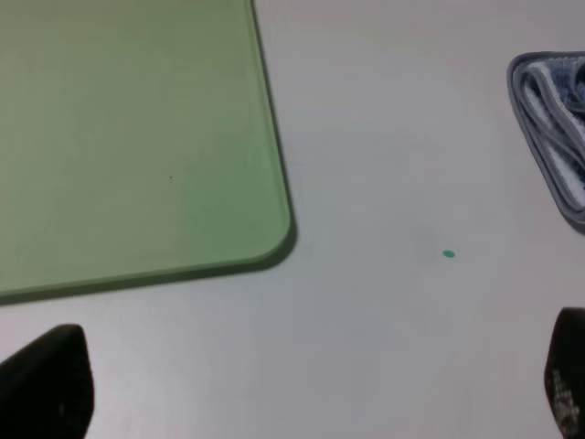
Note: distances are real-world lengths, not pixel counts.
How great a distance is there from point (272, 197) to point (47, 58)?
24.3 centimetres

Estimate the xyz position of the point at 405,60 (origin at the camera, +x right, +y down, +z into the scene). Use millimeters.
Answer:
(98, -146, 504)

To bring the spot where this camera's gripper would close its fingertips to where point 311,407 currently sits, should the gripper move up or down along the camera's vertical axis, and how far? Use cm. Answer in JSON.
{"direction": "down", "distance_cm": 8.3}

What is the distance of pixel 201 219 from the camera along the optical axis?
0.407 m

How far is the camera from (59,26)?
1.671 ft

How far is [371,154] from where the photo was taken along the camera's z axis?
44.8 centimetres

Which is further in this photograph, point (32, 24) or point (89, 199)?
point (32, 24)

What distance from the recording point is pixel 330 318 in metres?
0.373

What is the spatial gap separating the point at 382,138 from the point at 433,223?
87 mm

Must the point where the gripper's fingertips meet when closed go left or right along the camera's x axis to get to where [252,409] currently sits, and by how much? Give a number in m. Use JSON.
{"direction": "left", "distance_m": 0.031}

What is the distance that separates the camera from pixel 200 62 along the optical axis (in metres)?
0.492

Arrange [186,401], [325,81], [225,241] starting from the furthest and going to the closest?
[325,81]
[225,241]
[186,401]

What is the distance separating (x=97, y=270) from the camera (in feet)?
1.259

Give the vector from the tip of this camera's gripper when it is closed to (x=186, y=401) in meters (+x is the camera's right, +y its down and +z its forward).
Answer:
(-0.071, 0.080, 0.219)

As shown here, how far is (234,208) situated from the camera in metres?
0.412

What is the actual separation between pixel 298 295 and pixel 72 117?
0.239 metres

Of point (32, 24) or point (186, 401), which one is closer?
point (186, 401)

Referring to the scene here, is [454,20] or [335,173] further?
[454,20]

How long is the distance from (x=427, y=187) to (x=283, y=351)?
172 millimetres

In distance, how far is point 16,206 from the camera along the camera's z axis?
408mm

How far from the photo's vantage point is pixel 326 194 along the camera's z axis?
42.6cm

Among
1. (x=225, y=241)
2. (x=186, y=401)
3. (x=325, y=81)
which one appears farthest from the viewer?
(x=325, y=81)

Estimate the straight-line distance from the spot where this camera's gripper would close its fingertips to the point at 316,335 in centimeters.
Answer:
24.8

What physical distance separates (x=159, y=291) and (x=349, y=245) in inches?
5.42

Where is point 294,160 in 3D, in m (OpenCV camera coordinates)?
(-0.002, -0.050, 0.442)

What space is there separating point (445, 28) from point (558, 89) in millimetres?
137

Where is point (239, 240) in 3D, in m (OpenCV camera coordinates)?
(-0.042, 0.013, 0.398)
